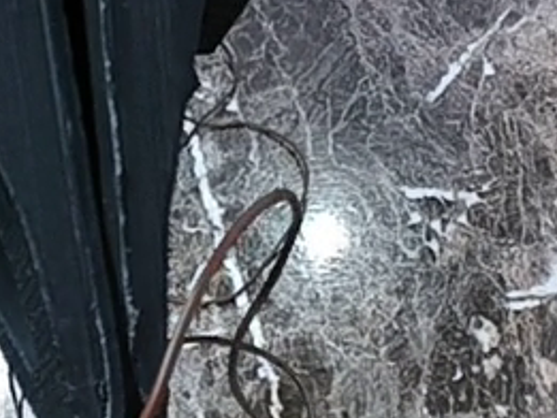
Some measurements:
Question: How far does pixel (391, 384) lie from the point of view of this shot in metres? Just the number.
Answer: 0.308

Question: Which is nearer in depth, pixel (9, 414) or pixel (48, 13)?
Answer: pixel (48, 13)

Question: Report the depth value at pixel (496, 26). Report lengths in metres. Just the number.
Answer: 0.394

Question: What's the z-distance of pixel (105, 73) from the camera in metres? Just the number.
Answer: 0.097

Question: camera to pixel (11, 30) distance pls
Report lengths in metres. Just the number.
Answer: 0.090

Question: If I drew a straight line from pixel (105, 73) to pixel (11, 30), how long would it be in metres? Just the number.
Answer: 0.014

